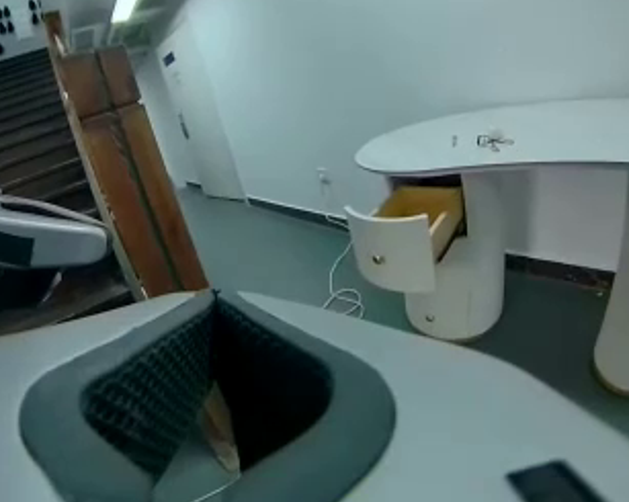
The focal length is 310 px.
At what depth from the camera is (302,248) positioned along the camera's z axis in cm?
227.0

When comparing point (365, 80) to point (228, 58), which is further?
point (228, 58)

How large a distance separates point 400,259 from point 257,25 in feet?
6.227

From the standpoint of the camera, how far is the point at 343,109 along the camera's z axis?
172.0 centimetres

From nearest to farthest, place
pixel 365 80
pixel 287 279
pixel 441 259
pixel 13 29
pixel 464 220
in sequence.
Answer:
pixel 441 259, pixel 464 220, pixel 365 80, pixel 287 279, pixel 13 29

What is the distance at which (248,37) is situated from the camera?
6.153 feet

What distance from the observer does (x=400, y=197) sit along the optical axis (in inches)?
43.54

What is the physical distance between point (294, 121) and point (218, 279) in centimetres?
124.7

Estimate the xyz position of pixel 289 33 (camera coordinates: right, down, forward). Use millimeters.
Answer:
(-86, -1339, 1622)

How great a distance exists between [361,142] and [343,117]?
0.184 m

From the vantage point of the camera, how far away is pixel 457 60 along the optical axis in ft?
3.732

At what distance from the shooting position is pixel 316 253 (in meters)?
2.181

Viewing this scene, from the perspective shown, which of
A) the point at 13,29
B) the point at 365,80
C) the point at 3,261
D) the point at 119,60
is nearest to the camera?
the point at 3,261

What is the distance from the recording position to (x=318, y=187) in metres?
2.295

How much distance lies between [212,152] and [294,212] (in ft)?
4.541

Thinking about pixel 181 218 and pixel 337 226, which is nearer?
pixel 181 218

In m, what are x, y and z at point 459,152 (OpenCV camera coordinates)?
(0.436, -0.259, 0.879)

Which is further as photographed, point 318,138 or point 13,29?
point 13,29

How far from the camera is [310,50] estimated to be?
5.252 ft

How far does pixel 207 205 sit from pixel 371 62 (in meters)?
2.750

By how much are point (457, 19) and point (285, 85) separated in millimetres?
1233

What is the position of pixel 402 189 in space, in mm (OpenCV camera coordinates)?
(314, -202, 1103)

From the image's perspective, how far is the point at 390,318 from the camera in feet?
4.983
